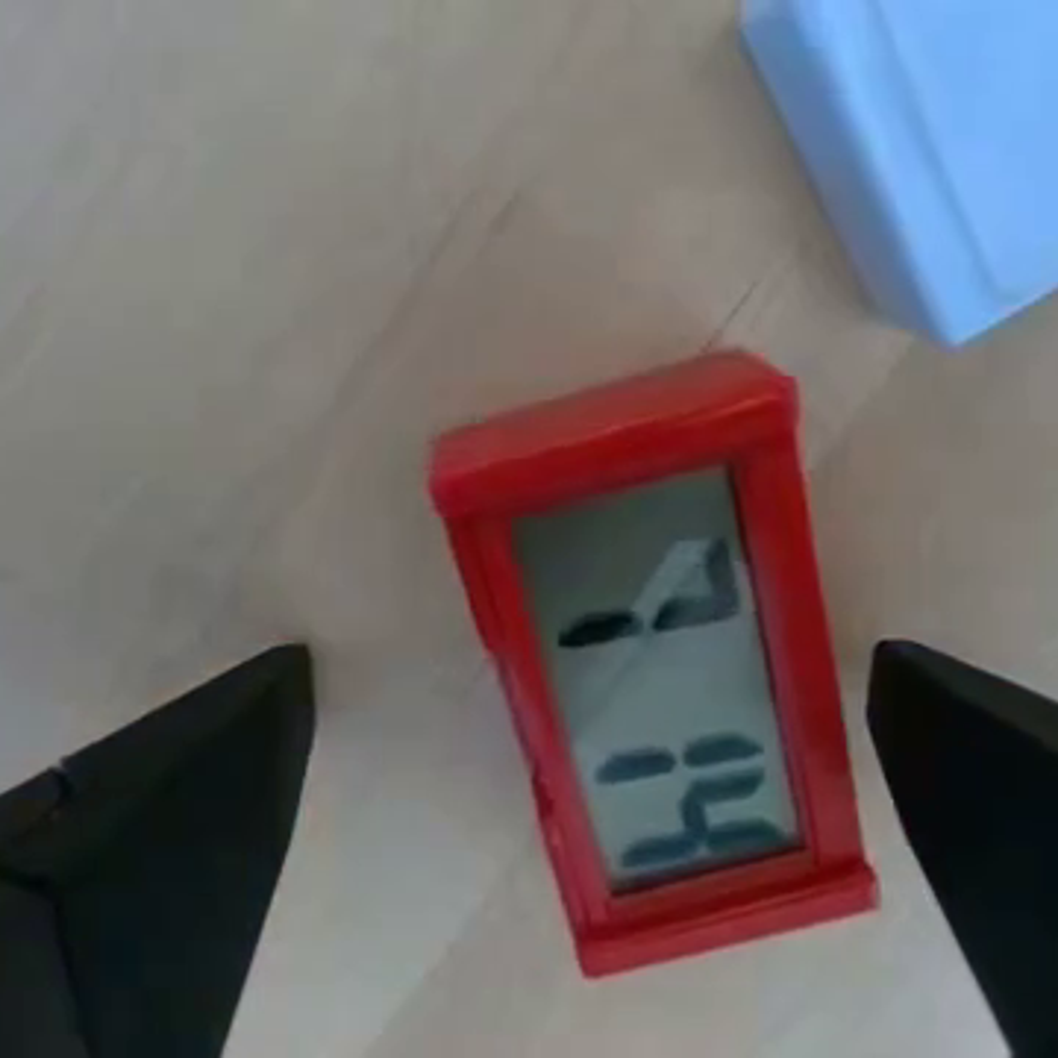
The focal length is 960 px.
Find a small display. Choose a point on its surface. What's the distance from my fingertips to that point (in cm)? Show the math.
Where the fingertips would meet: at (606, 687), depth ≈ 10.9 cm
Small display: at (630, 556), depth ≈ 8.6 cm
Ahead = object depth - fingertip depth = 8.6 - 10.9 = -2.3 cm
Right of the fingertips ≈ 0.0 cm
Down from the fingertips ≈ -1.6 cm
Distance = √(ahead² + right² + down²) = √((-2.3)² + 0.0² + (-1.6)²) = 2.8 cm
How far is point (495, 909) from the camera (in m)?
0.115
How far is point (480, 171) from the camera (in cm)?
8.7
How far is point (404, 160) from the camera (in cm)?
8.6
